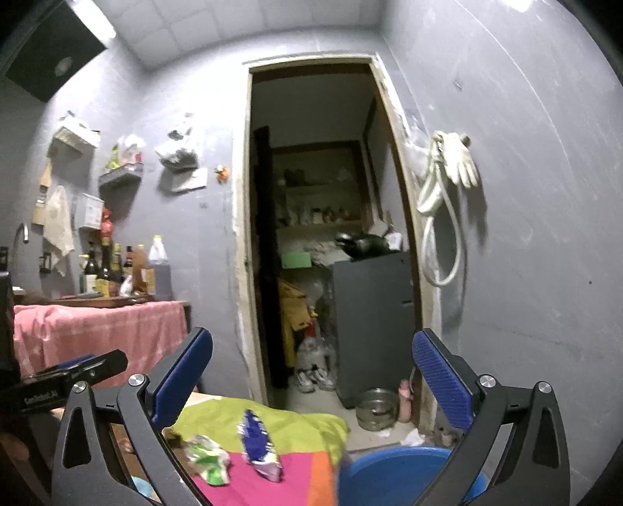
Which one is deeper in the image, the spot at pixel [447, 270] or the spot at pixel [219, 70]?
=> The spot at pixel [219, 70].
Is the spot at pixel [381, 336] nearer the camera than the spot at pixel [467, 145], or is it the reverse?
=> The spot at pixel [467, 145].
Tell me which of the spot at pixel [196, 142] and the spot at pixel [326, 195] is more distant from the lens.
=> The spot at pixel [326, 195].
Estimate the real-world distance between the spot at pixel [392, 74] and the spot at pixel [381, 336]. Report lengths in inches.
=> About 54.9 inches.
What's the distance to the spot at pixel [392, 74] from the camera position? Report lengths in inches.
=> About 35.7 inches.
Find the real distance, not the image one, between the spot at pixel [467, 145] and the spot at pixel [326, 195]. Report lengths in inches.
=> About 64.7 inches.
